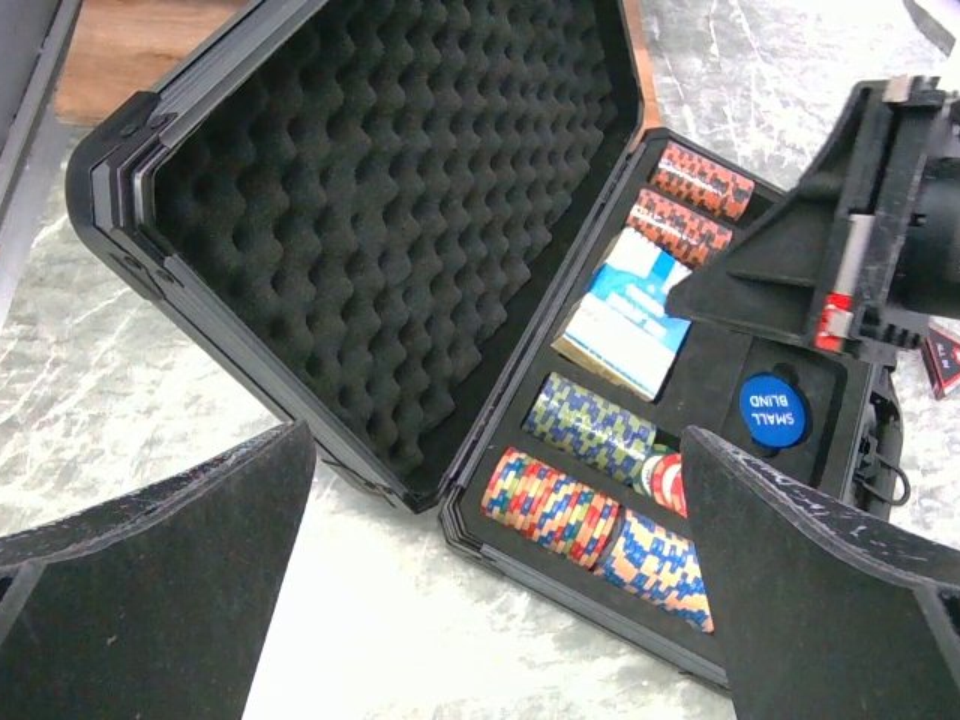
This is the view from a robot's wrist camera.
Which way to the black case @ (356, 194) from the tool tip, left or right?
left
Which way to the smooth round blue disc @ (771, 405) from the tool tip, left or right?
right
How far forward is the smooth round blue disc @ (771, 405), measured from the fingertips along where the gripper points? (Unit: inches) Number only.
6.4
